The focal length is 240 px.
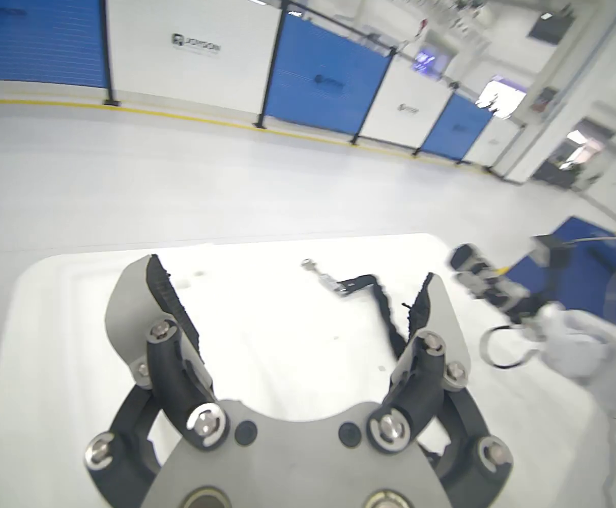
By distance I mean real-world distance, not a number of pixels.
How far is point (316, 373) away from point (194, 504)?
322 millimetres

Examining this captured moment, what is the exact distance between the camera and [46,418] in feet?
0.587

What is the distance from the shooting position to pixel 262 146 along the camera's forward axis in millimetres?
2475

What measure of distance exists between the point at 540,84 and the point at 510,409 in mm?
6096

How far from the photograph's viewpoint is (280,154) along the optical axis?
2.470 meters

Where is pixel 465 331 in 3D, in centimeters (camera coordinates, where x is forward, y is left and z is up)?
(52.4, -34.3, -16.9)

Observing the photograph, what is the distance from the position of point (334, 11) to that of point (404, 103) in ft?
7.024

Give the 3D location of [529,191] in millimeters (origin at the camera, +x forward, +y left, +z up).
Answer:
(5143, -4739, 1333)

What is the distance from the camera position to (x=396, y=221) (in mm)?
2233

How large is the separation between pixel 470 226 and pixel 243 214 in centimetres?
250.5

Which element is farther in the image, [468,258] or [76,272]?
[468,258]

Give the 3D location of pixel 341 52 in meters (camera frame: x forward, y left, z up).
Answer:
(2.645, -0.369, 2.207)

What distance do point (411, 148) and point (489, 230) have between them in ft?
7.093

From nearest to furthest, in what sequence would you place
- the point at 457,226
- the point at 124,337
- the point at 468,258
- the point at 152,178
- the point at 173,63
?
the point at 124,337 → the point at 468,258 → the point at 152,178 → the point at 173,63 → the point at 457,226

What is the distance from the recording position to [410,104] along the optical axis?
138.89 inches

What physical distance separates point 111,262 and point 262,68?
2832 millimetres

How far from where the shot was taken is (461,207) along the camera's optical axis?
310.9 cm

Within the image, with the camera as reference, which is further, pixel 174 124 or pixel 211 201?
pixel 174 124

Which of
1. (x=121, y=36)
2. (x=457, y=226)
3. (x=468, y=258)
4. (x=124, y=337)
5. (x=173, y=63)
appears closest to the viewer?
(x=124, y=337)

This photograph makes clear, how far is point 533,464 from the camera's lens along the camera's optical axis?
0.345 metres

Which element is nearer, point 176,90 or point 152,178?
point 152,178

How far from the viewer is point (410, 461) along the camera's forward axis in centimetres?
5.2

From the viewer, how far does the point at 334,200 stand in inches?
84.92
